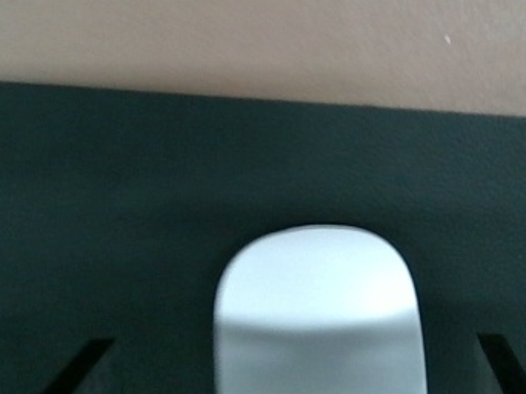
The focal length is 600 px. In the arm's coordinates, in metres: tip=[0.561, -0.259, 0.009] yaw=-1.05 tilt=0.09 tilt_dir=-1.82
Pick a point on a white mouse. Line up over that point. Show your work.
White mouse: at (322, 363)
Spot straight below the gripper: (301, 339)
Offset right in the image ~ 0.006 m
Offset up in the image ~ -0.007 m
Image right, in the arm's axes = (cos(yaw), sin(yaw)) = (cos(-1.05), sin(-1.05)) = (0.498, -0.867)
Image up, in the arm's axes = (-sin(yaw), cos(yaw)) = (0.867, 0.498)
Move = offset right * image right + offset up * image up = 0.006 * (0.498, -0.867) + (-0.007) * (0.867, 0.498) = (-0.003, -0.009) m
New position = tip + move = (0.561, -0.259) + (-0.003, -0.009) = (0.558, -0.268) m
Length of the move = sqrt((-0.003)**2 + (-0.009)**2) = 0.009 m
Already lined up (within 0.02 m)? 0.009 < 0.02, so yes
